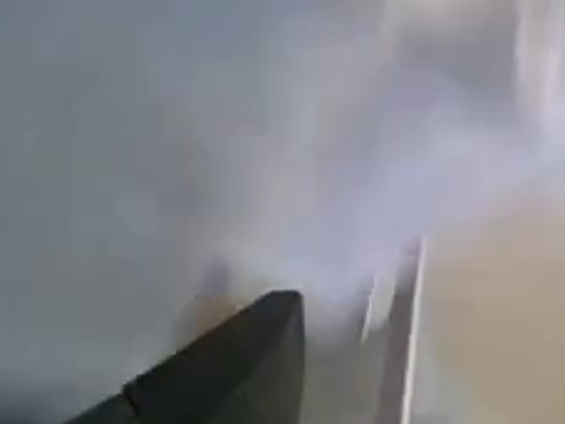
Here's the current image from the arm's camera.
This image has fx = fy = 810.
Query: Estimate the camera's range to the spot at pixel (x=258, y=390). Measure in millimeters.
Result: 86 millimeters
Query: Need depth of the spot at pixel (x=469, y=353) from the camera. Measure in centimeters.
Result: 64.4 centimeters
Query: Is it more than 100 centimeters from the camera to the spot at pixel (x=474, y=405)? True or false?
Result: False
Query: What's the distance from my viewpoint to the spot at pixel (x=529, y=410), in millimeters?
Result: 671 millimeters
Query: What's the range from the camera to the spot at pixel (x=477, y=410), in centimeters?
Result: 67.4 centimeters
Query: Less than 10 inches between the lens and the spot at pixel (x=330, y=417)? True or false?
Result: False
